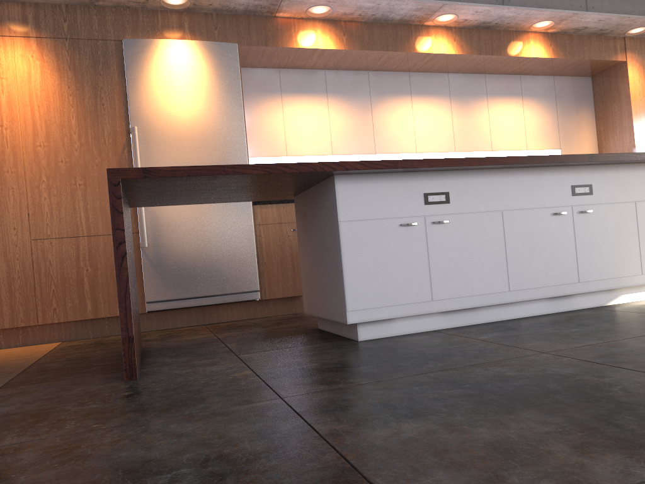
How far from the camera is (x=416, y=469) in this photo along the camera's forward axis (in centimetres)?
118

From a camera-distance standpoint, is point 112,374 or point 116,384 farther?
point 112,374

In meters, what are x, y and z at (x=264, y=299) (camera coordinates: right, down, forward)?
(-0.73, 0.41, 5.02)

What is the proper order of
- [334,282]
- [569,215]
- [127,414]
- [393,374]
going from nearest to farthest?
1. [127,414]
2. [393,374]
3. [334,282]
4. [569,215]

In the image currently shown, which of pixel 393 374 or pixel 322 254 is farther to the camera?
pixel 322 254

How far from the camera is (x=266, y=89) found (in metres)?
5.60

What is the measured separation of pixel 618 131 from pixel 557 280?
407cm

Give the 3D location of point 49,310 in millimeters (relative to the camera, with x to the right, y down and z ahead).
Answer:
(-2341, 443, 4400)

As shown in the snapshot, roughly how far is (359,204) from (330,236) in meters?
0.26

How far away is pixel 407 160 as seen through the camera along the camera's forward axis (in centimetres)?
300

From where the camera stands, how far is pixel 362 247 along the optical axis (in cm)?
303

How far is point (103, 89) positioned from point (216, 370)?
123 inches

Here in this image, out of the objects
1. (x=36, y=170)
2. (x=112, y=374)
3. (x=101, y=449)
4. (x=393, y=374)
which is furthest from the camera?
(x=36, y=170)

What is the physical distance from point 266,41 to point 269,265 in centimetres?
203

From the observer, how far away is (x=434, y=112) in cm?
622

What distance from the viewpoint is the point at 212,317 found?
4.86m

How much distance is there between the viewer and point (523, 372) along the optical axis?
1970 millimetres

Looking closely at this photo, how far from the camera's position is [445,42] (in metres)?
5.67

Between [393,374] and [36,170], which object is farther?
[36,170]

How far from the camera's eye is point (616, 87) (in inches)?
260

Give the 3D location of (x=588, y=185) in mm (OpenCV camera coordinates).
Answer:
(1540, -436, 3545)

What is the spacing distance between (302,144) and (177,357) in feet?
10.4

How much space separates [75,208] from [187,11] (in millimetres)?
1945
